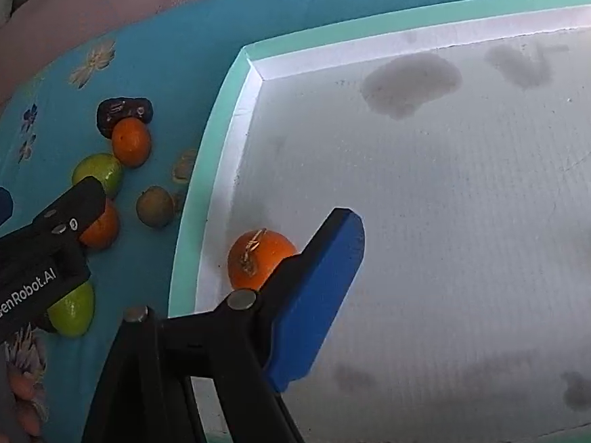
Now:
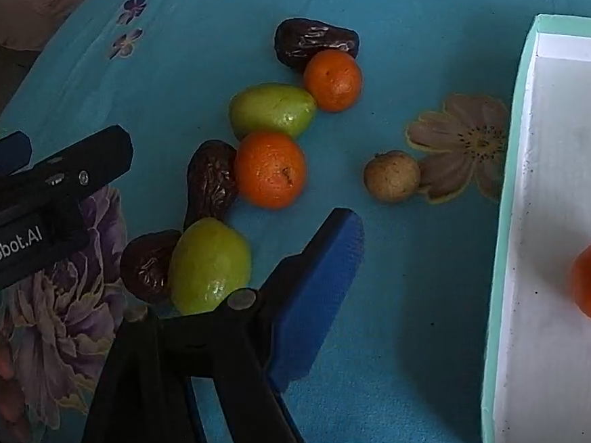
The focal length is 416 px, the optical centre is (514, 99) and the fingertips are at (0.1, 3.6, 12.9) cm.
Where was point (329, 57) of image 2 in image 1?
[122, 125]
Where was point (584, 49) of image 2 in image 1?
[295, 62]
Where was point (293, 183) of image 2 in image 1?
[104, 228]
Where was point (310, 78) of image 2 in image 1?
[113, 144]
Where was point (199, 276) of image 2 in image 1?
[63, 313]
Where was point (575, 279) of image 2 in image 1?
[227, 269]
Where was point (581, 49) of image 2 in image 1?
[292, 63]
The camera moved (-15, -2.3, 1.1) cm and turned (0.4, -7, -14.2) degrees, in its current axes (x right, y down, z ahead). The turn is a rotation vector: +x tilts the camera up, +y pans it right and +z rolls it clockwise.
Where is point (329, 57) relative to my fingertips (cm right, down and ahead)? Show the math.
In image 1: (122, 125)
Lens distortion: too large to triangulate
Estimated depth ≈ 22.2 cm
Right of the camera ≈ -10.7 cm
Down from the camera ≈ -2.4 cm
Offset = (right, down, depth) - fingertips = (-10.7, -2.4, 22.2) - (0.1, 3.6, 12.9) = (-10.8, -6.0, 9.3) cm
Would closing now pinch that exact spot? no
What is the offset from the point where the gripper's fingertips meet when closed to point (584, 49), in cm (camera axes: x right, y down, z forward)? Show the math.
In image 1: (295, 62)
Lens distortion: too large to triangulate
Estimated depth ≈ 25.1 cm
Right of the camera = (x - centre x) * depth / focal length = (584 - 514) * 25.1 / 416 = 4.2 cm
Down from the camera = (y - centre y) * depth / focal length = (49 - 99) * 25.1 / 416 = -3.0 cm
Offset = (right, down, depth) - fingertips = (4.2, -3.0, 25.1) - (0.1, 3.6, 12.9) = (4.1, -6.6, 12.2) cm
Would closing now pinch that exact spot? no
